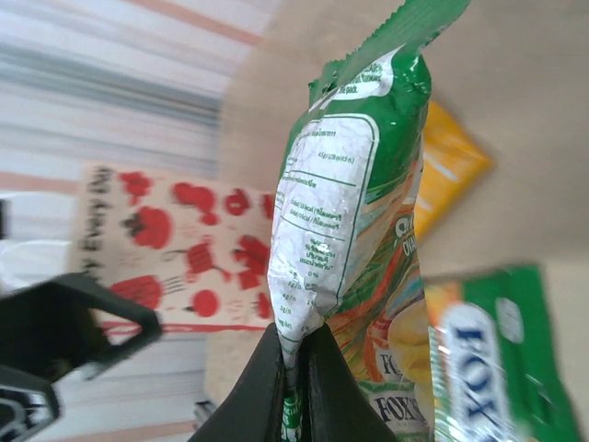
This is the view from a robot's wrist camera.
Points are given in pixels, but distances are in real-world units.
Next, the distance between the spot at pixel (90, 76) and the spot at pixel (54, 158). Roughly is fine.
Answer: 207 millimeters
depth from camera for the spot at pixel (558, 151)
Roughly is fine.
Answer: 206 millimeters
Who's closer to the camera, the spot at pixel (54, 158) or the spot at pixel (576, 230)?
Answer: the spot at pixel (576, 230)
